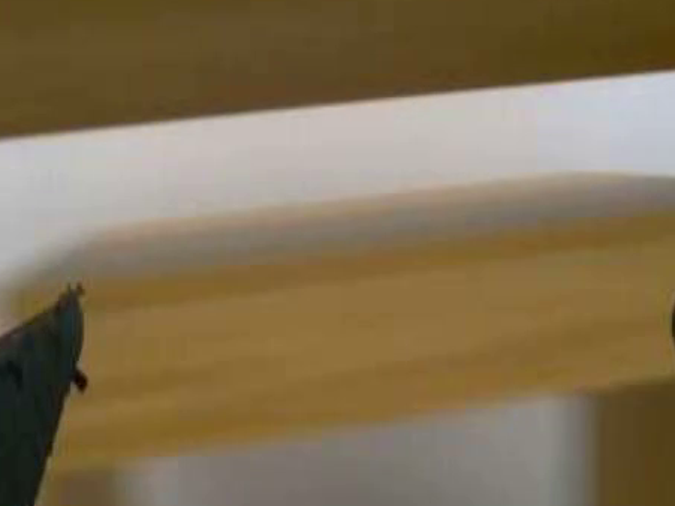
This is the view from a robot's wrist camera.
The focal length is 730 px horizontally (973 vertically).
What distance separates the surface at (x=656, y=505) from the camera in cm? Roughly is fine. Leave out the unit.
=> 72
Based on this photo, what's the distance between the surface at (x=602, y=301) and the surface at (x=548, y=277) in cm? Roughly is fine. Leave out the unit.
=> 4
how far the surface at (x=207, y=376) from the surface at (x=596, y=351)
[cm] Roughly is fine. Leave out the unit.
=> 28
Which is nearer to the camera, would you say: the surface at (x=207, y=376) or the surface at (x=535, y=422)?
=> surface at (x=207, y=376)
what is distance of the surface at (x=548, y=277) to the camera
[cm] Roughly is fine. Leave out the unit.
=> 52
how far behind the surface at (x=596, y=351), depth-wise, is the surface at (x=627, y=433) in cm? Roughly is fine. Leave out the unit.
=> 23
